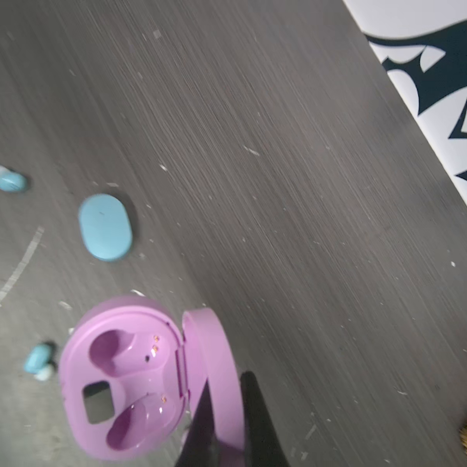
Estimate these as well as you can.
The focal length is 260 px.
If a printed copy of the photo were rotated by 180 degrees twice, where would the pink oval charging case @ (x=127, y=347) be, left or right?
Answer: left
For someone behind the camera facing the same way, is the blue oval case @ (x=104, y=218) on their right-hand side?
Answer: no
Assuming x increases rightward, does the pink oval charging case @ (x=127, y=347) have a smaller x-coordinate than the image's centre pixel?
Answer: yes
